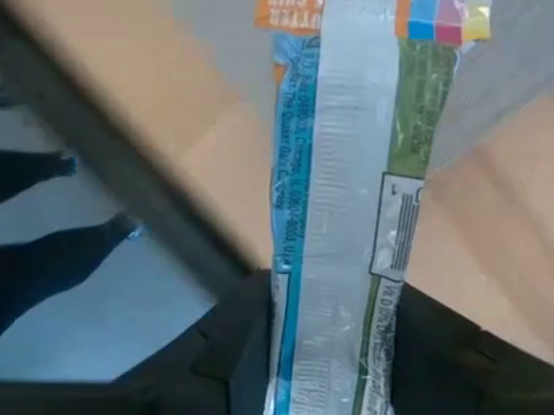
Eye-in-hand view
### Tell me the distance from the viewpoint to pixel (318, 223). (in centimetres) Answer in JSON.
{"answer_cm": 8.0}

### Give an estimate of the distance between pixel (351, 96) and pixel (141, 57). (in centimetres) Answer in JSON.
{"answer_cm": 10.0}

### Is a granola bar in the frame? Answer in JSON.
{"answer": true}

